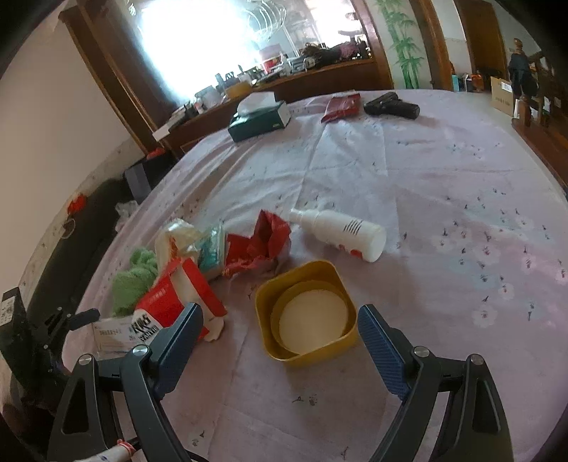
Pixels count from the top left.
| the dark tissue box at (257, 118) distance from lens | 17.7 inches |
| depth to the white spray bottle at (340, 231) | 6.5 inches |
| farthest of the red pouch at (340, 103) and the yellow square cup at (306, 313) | the red pouch |
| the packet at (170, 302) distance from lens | 6.4 inches |
